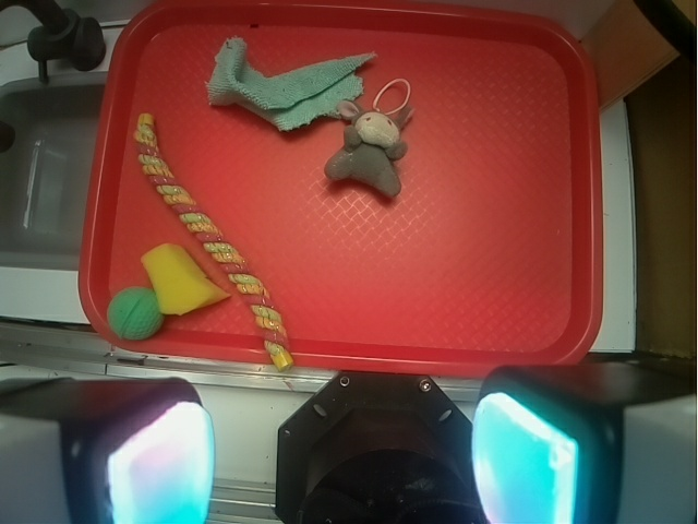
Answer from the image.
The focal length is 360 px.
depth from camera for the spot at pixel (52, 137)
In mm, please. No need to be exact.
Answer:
308
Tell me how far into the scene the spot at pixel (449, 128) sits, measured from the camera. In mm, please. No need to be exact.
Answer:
293
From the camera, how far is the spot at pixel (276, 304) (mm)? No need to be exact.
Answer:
285
